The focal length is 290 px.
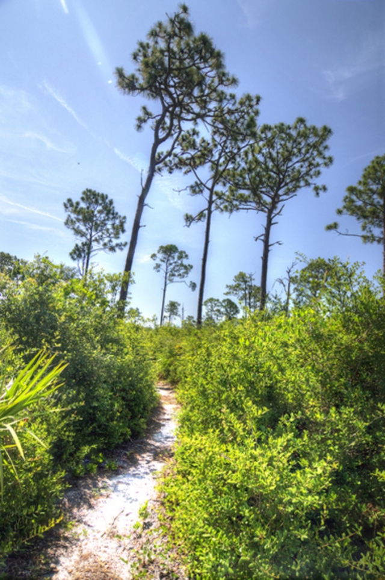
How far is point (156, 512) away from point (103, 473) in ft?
3.65

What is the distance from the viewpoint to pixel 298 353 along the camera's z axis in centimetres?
262

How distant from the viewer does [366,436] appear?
1967 mm

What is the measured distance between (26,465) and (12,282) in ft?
10.2

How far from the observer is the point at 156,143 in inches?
458

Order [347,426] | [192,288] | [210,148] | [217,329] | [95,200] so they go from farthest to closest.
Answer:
[192,288]
[95,200]
[210,148]
[217,329]
[347,426]

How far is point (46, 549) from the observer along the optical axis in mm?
2268

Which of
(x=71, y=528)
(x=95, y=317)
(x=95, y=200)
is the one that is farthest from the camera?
(x=95, y=200)

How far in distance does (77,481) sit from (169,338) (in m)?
9.60

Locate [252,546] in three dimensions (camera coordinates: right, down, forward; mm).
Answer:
(372, 1577, 1757)

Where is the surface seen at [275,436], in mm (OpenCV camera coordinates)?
(676, 1190, 2314)

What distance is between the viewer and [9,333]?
13.0ft

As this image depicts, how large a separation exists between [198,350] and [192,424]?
1.76m

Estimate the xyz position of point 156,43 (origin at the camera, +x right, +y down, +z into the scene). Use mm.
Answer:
(-1391, -9424, 10906)

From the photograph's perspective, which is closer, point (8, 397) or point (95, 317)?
point (8, 397)

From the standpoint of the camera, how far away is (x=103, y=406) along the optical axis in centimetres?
421

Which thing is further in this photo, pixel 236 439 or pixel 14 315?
pixel 14 315

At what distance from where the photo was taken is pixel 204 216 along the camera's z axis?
16.3 metres

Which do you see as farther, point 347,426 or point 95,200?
point 95,200

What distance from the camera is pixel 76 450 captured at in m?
3.72

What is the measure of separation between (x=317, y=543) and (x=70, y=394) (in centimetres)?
300

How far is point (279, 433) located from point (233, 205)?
15.7 meters

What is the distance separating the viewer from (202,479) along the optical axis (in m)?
2.23
